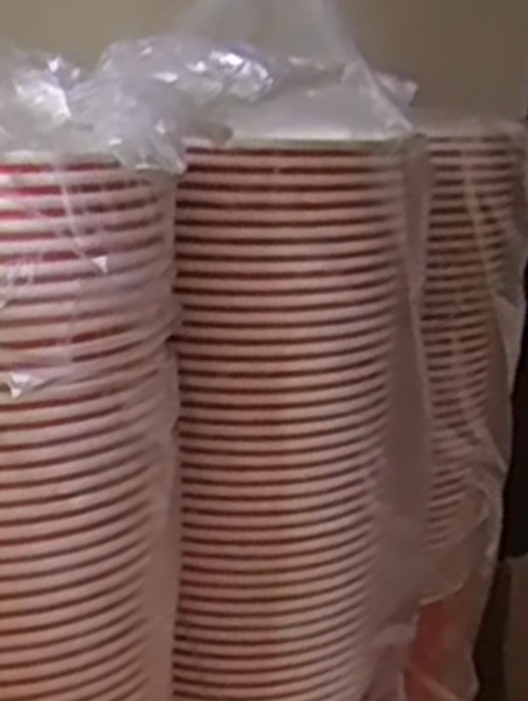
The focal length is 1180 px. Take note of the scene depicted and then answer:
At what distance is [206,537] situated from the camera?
22.96 inches

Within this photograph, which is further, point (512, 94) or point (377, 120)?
point (512, 94)

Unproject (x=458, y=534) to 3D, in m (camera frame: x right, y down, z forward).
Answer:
(0.128, 0.121, 0.777)

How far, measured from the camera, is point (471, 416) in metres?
0.754

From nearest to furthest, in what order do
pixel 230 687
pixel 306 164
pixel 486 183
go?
1. pixel 306 164
2. pixel 230 687
3. pixel 486 183

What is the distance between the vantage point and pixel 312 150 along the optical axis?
541mm

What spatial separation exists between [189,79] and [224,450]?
212mm

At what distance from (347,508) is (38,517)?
202mm

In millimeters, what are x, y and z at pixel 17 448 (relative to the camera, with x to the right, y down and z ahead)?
(-95, 38, 447)

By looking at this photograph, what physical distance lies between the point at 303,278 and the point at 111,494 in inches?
5.78

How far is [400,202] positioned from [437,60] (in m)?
0.624

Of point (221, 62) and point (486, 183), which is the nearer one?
point (221, 62)

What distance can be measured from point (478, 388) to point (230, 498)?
23.6 centimetres

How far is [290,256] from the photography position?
55.0cm

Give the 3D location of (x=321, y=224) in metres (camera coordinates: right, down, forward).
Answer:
(0.026, -0.057, 0.549)

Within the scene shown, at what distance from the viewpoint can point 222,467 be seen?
22.78 inches

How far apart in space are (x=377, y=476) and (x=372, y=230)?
13.2 centimetres

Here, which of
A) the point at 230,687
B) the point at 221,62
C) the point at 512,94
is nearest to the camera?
the point at 221,62

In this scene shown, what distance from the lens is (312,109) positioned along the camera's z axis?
0.556m

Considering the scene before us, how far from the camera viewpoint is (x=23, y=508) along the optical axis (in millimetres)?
454

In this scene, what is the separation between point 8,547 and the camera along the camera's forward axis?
1.495 ft

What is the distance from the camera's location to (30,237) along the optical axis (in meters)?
0.421
